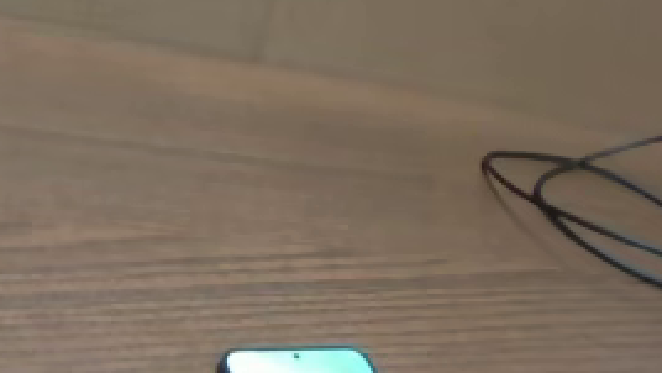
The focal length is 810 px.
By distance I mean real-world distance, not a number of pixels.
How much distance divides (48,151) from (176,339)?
154 mm

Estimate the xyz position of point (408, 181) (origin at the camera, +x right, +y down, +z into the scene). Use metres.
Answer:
(0.052, -0.004, 0.591)

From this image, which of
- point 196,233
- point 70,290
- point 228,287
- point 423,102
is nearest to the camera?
point 70,290

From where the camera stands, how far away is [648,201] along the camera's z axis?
738mm

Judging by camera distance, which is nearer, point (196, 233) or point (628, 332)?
point (196, 233)

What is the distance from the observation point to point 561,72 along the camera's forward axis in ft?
2.681

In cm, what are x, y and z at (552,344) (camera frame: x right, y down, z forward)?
(12.1, 8.8, 48.0)

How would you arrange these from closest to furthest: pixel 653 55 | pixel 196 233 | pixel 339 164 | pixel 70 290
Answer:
pixel 70 290
pixel 196 233
pixel 339 164
pixel 653 55

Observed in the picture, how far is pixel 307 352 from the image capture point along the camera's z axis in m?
0.374

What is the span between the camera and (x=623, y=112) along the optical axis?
2.887 feet

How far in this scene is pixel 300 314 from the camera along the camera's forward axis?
0.410 metres

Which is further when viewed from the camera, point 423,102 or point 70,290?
point 423,102

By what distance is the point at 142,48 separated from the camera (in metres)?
0.613

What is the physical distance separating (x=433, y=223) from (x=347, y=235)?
0.080m

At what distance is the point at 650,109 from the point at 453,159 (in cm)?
33.9

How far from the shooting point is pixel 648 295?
0.582m

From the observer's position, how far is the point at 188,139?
0.517 meters

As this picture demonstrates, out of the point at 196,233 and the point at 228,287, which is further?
the point at 196,233

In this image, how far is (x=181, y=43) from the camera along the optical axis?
0.645 m

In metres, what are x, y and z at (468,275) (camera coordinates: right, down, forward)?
(0.080, 0.054, 0.510)

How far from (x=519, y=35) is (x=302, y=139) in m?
0.290

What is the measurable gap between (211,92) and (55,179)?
19.3 cm

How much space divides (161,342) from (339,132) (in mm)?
299
